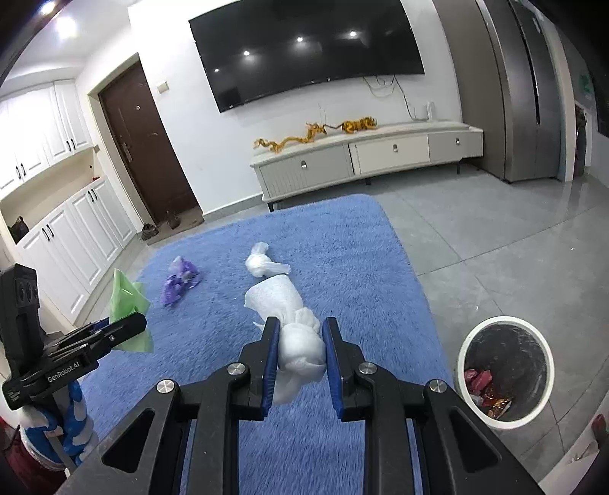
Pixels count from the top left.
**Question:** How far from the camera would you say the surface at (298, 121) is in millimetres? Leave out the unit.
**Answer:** 1462

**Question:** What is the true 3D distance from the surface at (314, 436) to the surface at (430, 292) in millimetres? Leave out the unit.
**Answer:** 792

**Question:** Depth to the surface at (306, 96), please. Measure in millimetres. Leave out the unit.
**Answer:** 1349

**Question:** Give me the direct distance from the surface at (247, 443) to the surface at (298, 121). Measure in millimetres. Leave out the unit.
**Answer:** 1767

